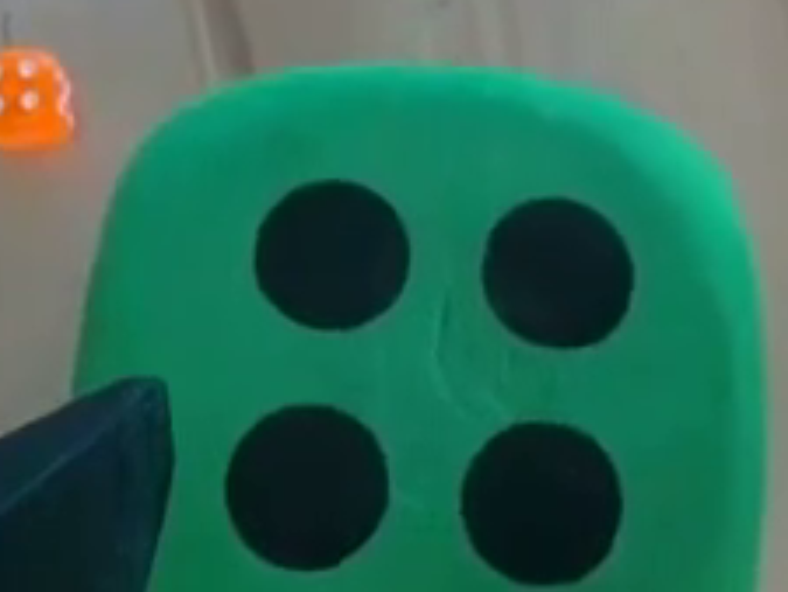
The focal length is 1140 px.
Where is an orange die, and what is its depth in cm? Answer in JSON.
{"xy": [22, 85], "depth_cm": 19.7}
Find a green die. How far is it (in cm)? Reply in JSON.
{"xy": [425, 281], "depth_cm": 12.8}
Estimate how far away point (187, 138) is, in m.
0.134
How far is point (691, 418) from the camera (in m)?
0.126
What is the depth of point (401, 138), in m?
0.132
